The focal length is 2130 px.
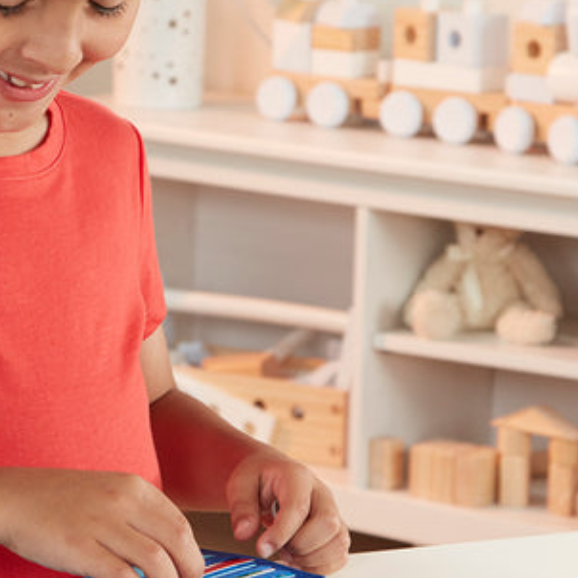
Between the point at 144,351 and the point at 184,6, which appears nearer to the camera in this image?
the point at 144,351

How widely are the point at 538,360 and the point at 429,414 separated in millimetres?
312

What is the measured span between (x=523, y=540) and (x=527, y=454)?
1684mm

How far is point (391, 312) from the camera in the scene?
3.08 meters

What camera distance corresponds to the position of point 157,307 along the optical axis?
1.44m

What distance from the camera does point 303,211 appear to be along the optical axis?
3.50 meters

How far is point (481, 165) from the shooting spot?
2907mm

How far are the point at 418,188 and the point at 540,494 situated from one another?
19.7 inches

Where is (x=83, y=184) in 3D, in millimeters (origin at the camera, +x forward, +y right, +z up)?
(1354, -131, 66)

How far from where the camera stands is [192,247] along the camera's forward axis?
3.62 meters

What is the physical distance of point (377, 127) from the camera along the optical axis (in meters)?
3.28

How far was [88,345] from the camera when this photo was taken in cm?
131

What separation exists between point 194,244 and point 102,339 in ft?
7.55

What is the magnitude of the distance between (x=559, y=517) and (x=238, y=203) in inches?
34.7

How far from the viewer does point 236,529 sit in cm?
127

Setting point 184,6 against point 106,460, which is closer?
point 106,460

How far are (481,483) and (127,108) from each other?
0.81m

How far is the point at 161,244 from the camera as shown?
355 cm

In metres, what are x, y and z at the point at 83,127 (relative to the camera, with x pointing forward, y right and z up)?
(1.39, -0.13, 0.11)

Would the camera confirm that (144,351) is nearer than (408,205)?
Yes

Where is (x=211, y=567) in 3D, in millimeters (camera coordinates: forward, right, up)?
(1219, -44, -158)
